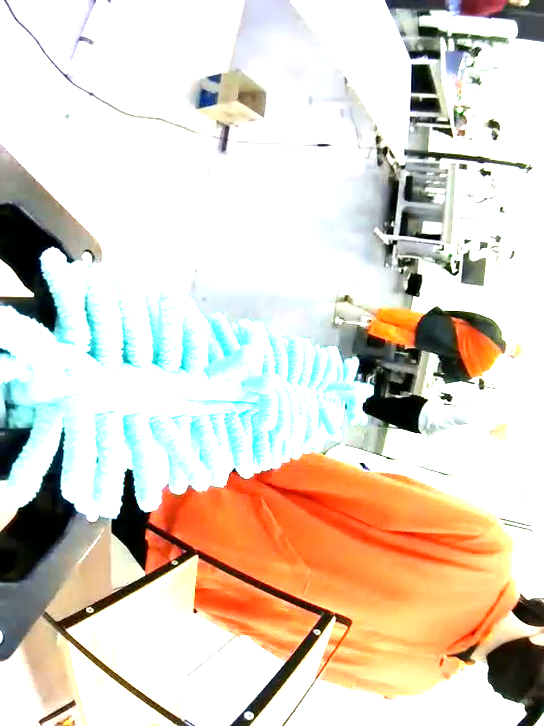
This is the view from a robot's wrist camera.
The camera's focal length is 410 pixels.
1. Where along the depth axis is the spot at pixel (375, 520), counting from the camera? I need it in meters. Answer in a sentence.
I'd say 0.6 metres.
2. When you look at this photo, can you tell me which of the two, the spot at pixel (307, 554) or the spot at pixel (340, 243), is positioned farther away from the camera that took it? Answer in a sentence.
The spot at pixel (340, 243) is further.
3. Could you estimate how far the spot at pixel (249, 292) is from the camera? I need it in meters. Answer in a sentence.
The depth is 2.4 metres.
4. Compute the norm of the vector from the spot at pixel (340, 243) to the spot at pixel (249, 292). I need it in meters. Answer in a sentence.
It's about 1.5 metres.
